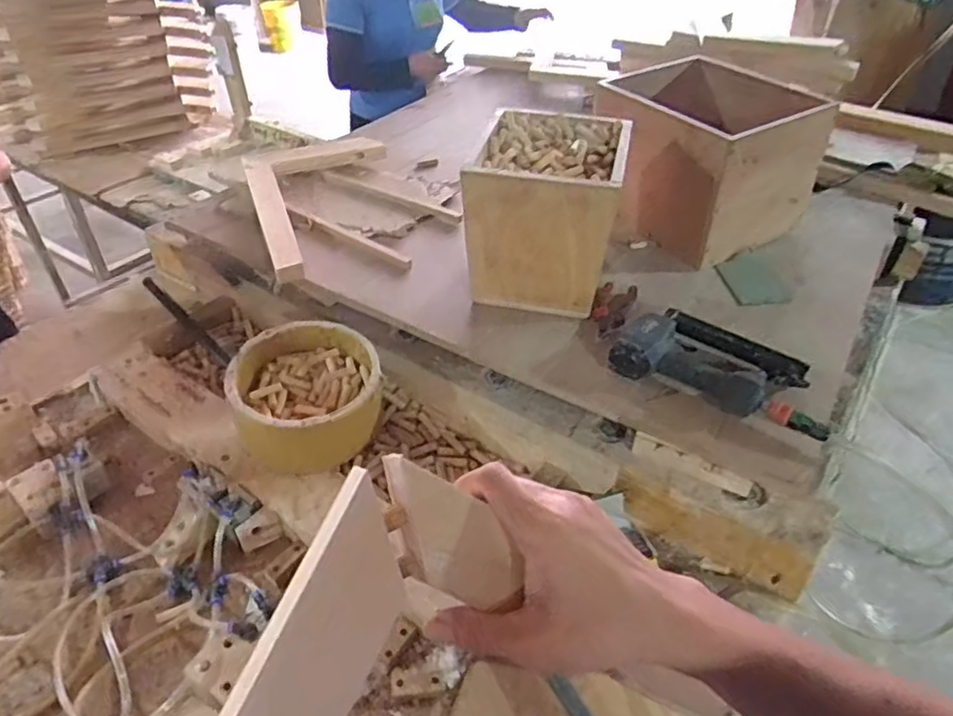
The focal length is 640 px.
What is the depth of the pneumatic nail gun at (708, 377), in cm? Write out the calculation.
Edge pixels: (608, 350), (830, 429)
True span ≈ 33.3 cm
Span in the image = √((830 - 608)² + (429 - 350)²) = 236 px
Depth = focal length · true span / span in the image = 640 · 33.3 / 236 = 90.3 cm
